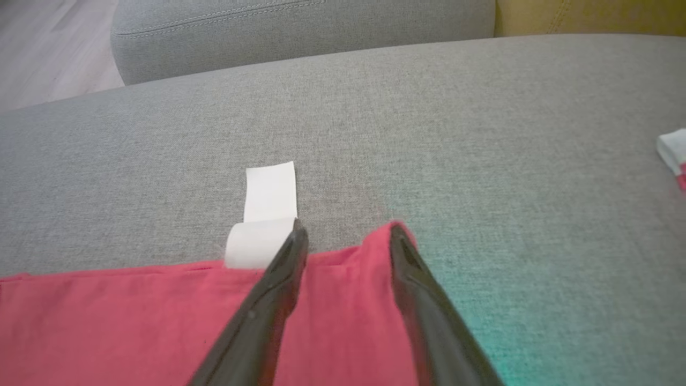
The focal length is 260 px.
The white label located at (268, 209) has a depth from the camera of 13 cm.
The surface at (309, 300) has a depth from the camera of 10 cm.
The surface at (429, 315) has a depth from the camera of 7 cm.
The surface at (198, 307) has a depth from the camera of 10 cm.
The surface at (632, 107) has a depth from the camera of 14 cm.
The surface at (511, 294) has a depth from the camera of 10 cm.
